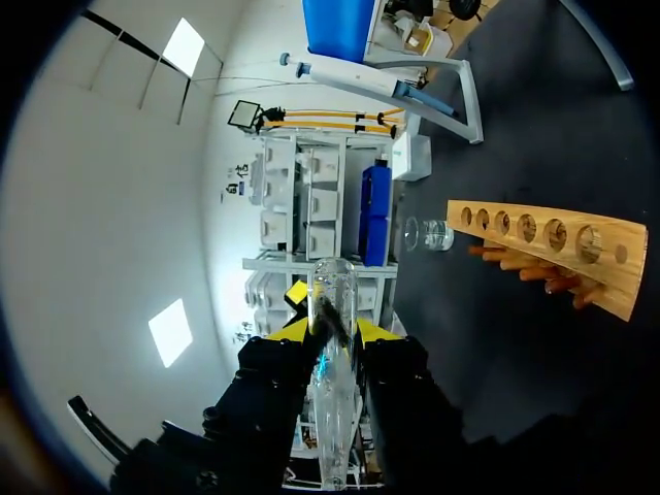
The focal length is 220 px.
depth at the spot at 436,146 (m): 0.43
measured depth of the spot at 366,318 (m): 2.06
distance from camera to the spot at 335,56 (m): 0.19
